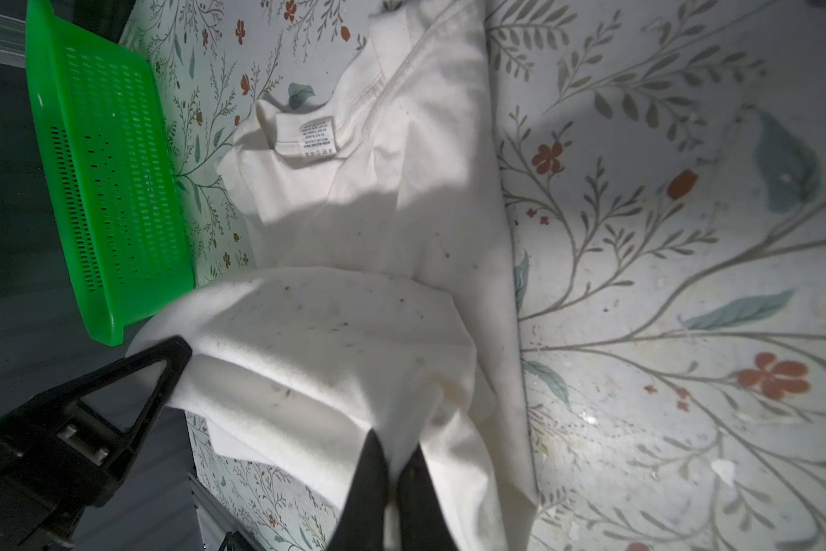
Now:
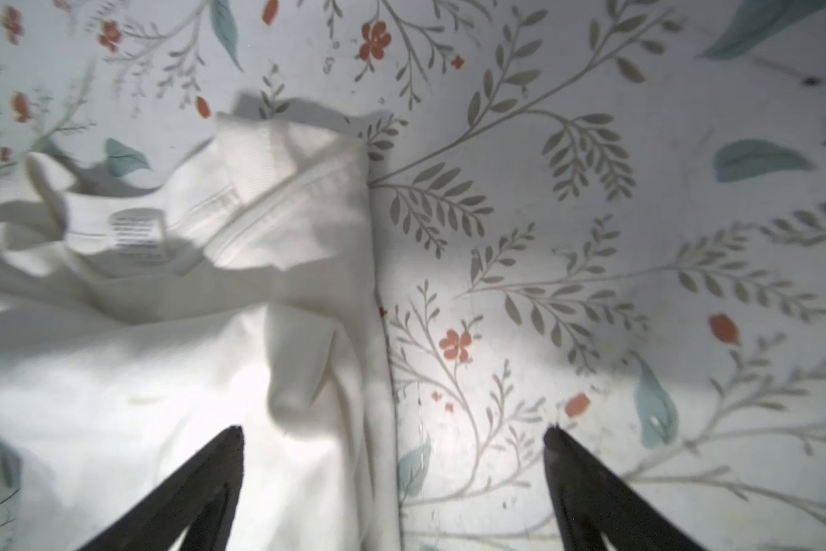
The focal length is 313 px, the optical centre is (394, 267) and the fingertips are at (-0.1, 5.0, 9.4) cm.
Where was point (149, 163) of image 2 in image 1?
[313, 91]
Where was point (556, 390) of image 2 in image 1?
[656, 174]
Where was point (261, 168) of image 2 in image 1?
[400, 44]
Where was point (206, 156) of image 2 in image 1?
[361, 58]
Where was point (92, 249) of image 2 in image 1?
[290, 152]
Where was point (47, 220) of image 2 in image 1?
[261, 147]
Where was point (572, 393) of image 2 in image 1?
[675, 173]
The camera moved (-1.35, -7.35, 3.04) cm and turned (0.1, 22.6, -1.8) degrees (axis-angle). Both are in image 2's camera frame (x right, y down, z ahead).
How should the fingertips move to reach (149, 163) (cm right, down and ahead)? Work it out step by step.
Same point in image 1: (313, 91)
Lens distortion: small, but non-square pixels can throw off triangulation
Depth ≈ 15.7 cm
Right of the camera ≈ -12.3 cm
Down from the camera ≈ -4.9 cm
From the fingertips = (right, down, depth) - fingertips = (-12.3, -4.9, 15.7) - (-0.1, 5.0, 9.4) = (-12.2, -9.9, 6.3) cm
Is that point where the fingertips would close? no
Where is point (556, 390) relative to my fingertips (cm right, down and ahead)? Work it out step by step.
Same point in image 1: (656, 174)
Lens distortion: small
With the camera's turn undone = (656, 174) rotated by (-0.1, -22.6, 1.8) degrees = (494, 198)
Disparity in y = 198 - 390 = -192 px
Pixels from centre = 198 - 267 = -69 px
Depth = (focal length · move down - pixels from centre · move ahead) / disparity = (313 · (-7.35) - (-69) · 3.04) / (-192) = (-2300.55 - (-209.76)) / (-192) = -2090.79 / (-192) = 10.9 cm
Right of the camera ≈ 5.7 cm
Down from the camera ≈ 4.0 cm
From the fingertips = (right, down, depth) - fingertips = (5.7, 4.0, 10.9) - (-0.1, 5.0, 9.4) = (5.8, -1.0, 1.5) cm
Is that point where the fingertips would close? no
